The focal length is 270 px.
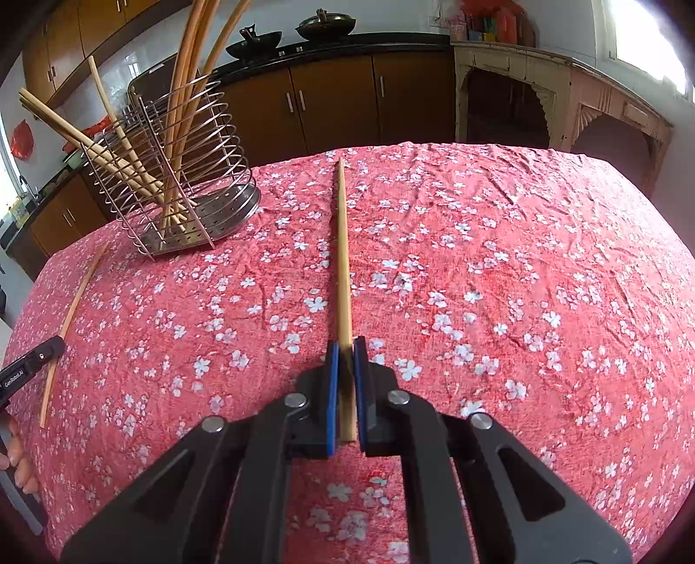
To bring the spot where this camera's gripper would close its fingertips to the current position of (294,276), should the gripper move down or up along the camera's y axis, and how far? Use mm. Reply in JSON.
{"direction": "up", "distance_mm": 41}

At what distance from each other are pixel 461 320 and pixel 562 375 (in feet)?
0.23

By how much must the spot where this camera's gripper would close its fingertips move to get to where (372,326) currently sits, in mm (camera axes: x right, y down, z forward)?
(13, -13, 10)

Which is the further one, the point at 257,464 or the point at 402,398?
the point at 402,398

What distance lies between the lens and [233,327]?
0.15m

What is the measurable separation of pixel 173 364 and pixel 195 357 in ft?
0.06

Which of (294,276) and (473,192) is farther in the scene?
(473,192)

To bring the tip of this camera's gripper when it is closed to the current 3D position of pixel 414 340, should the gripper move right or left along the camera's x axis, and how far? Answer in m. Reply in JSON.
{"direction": "right", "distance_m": 0.033}

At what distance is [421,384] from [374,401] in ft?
0.15

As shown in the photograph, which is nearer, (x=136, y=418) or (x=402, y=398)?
(x=402, y=398)

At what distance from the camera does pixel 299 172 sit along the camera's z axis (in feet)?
0.88

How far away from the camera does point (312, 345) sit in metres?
0.14

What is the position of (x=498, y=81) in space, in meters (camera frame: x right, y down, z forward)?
(0.786, -1.044, 0.910)

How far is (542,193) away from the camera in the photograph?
207 millimetres

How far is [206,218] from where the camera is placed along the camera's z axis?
0.724 feet

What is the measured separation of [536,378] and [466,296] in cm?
6.2

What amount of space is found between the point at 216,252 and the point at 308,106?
1181mm

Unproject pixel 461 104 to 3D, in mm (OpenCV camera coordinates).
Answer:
(559, -866, 990)

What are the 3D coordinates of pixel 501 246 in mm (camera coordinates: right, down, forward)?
(111, -26, 166)

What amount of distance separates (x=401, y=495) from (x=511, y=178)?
28.6cm

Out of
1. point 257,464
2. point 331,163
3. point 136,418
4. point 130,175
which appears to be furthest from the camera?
point 331,163

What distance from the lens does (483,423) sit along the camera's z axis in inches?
2.50

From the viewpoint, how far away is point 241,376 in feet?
0.42

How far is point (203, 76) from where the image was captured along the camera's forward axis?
0.12 meters

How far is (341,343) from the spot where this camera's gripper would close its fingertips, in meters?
0.007

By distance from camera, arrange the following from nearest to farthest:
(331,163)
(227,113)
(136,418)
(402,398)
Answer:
(402,398), (136,418), (331,163), (227,113)

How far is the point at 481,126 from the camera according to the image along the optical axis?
879 mm
